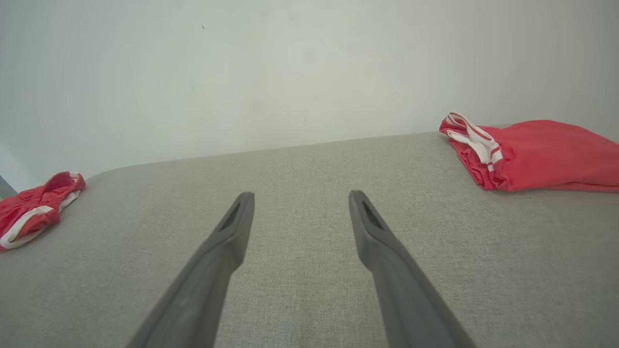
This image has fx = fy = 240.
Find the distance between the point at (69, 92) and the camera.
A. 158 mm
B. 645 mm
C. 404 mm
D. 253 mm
B
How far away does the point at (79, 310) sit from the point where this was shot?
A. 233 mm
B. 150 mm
A
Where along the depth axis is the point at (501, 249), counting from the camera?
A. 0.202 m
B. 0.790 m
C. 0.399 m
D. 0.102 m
A
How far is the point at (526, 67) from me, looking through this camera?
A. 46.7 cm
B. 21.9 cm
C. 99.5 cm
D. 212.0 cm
A
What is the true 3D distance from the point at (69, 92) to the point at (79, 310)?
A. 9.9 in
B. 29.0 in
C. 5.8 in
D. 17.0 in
B
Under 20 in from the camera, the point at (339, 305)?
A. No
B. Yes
B
